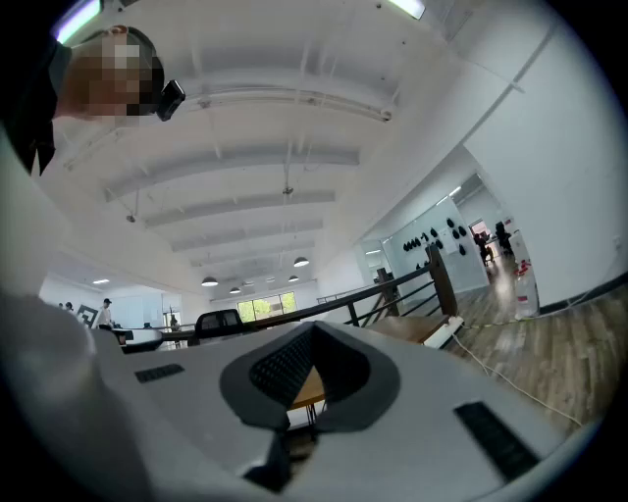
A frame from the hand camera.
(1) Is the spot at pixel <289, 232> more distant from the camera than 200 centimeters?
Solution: yes
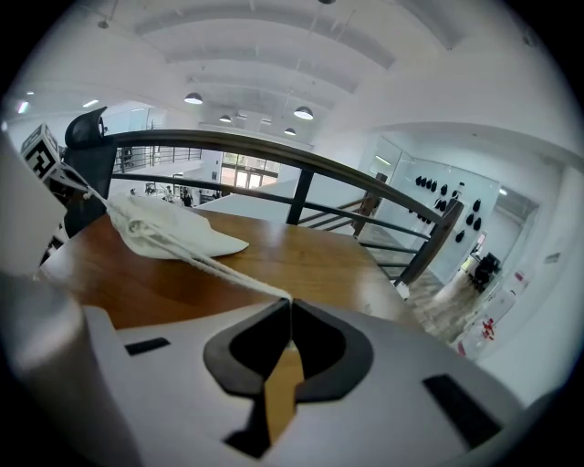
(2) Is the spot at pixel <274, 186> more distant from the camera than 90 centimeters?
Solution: yes
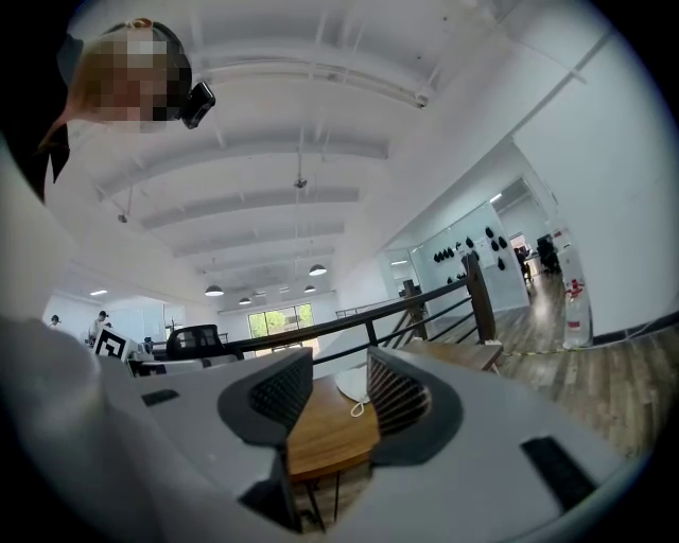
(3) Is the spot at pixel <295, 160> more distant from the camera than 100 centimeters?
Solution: yes
